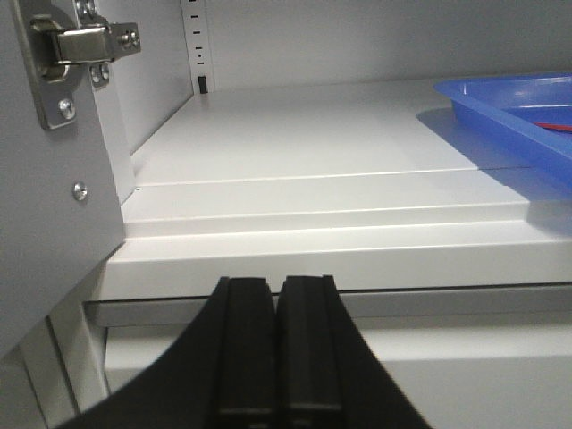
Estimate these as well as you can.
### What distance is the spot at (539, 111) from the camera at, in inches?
15.3

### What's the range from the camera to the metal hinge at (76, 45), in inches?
7.1

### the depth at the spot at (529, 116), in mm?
375

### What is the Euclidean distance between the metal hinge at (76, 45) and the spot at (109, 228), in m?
0.088

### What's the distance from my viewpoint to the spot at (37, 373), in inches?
9.3

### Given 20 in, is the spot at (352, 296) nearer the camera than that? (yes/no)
yes

